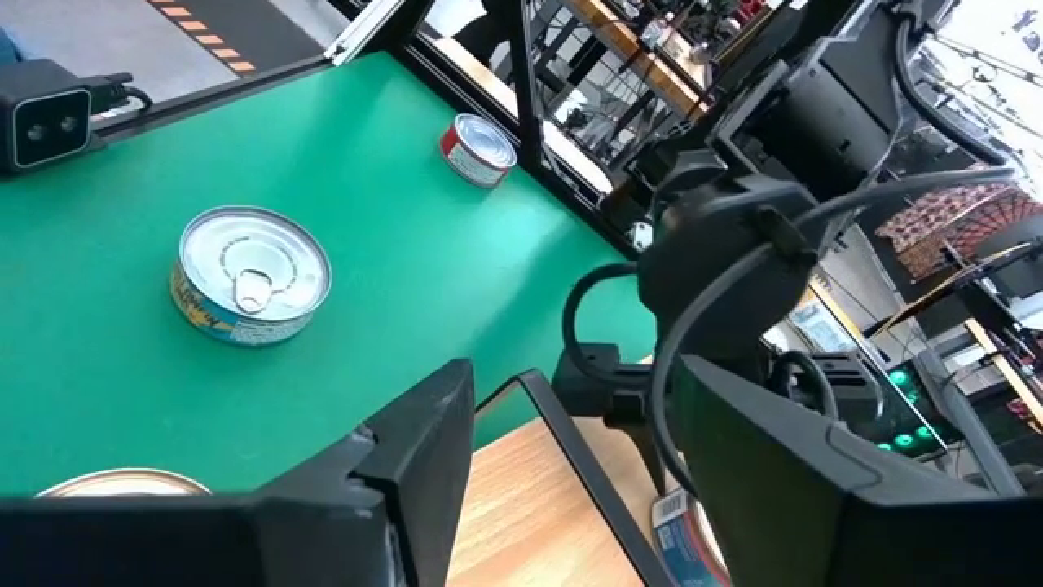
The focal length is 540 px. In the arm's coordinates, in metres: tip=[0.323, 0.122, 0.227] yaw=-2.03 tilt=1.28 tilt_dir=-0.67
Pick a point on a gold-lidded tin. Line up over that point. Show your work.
Gold-lidded tin: at (251, 278)
Spot straight below the gripper: below the picture
Error right in the picture ≈ -0.071 m
Error up in the picture ≈ 0.176 m
Picture right, in the arm's axes = (cos(yaw), sin(yaw)) = (cos(-2.03), sin(-2.03)) = (-0.443, -0.896)
Picture up, in the arm's axes = (-sin(yaw), cos(yaw)) = (0.896, -0.443)
Move = error right × picture right + error up × picture up = -0.071 × (-0.443, -0.896) + 0.176 × (0.896, -0.443) = (0.189, -0.014) m
Goal = tip + move = (0.323, 0.122) + (0.189, -0.014) = (0.512, 0.108) m
Distance to move = √(0.189² + (-0.014)²) = 0.190 m
Lined up before moving (within 0.02 m)? 0.190 ≥ 0.02, so no
